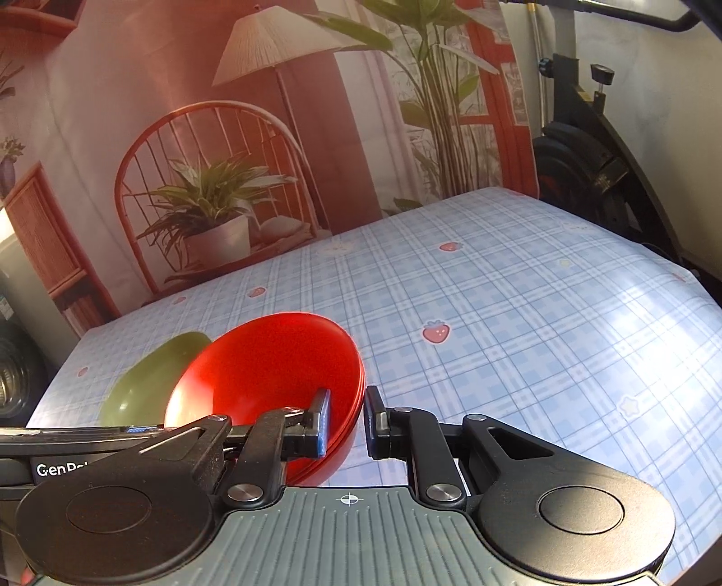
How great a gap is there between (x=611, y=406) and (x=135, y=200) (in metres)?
0.802

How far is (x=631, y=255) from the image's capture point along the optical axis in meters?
0.292

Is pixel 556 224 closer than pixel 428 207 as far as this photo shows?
Yes

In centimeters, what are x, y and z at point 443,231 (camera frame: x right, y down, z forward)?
(14.1, -12.1, 46.0)

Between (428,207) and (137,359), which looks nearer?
(137,359)

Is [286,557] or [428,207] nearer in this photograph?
[286,557]

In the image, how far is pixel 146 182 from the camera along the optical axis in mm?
560

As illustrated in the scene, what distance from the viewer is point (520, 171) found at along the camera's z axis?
0.652 meters

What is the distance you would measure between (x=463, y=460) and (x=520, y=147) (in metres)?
0.777

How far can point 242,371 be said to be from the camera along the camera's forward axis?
0.192 m

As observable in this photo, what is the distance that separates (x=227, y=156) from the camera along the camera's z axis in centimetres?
57.1

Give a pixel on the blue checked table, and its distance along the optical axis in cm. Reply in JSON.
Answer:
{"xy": [519, 325], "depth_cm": 27.3}

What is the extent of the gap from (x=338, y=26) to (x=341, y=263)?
1.520 ft

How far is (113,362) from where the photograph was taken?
0.453m

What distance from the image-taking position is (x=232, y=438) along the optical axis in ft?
0.280

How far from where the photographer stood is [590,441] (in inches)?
6.55

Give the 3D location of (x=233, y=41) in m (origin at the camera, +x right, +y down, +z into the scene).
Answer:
(-0.205, -0.502, 0.441)

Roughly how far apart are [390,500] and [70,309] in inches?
37.51
